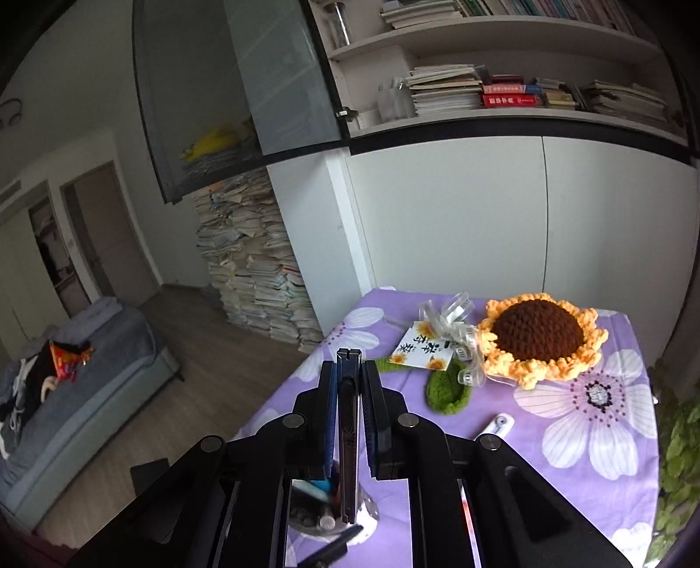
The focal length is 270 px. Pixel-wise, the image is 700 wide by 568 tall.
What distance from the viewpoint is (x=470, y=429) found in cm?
27.4

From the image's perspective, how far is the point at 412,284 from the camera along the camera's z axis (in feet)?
2.63

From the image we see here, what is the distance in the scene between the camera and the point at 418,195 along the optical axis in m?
0.64

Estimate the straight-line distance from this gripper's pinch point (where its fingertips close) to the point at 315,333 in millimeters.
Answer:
1103

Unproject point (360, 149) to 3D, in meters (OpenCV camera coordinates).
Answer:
(0.034, -0.412, 0.663)

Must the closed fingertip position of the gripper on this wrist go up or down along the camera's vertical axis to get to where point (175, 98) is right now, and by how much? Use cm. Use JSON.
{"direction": "up", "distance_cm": 38.0}

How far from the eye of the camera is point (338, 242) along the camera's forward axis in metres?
0.78

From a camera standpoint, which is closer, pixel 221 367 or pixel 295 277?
pixel 295 277

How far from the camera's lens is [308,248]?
854 mm

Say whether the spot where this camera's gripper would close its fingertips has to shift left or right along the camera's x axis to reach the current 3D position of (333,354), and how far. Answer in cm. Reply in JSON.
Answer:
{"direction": "left", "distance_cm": 2.7}

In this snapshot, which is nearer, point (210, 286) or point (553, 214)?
point (553, 214)

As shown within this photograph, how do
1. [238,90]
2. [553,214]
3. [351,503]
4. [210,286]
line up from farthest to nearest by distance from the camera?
[210,286] → [553,214] → [238,90] → [351,503]

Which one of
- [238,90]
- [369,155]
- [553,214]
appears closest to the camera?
[238,90]

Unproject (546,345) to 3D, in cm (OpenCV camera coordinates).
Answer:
(24.1, 5.7, 26.1)

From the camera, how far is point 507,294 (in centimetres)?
64.9

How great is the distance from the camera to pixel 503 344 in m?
0.31

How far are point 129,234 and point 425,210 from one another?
3.80 meters

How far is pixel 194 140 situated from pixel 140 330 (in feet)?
3.85

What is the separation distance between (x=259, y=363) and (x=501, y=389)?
48.76 inches

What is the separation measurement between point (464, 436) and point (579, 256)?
0.55 m

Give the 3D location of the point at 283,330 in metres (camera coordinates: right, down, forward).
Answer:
(-0.338, 0.167, 1.380)

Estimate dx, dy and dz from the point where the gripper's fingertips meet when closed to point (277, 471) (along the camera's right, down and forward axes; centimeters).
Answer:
(-2.0, 0.8, -7.1)

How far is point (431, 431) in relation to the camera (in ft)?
0.24

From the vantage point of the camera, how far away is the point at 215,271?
149.0cm

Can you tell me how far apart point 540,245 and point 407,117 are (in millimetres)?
468

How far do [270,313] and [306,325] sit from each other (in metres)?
0.27

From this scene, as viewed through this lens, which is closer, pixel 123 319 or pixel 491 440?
pixel 491 440
